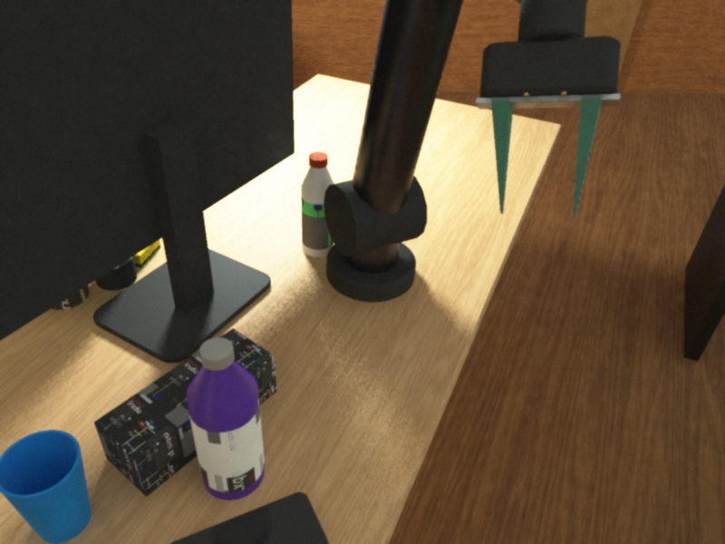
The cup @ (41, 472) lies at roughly 61.6 cm from the camera.
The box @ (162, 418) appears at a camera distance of 65.6 cm.
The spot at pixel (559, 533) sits 132.4 cm from the camera.
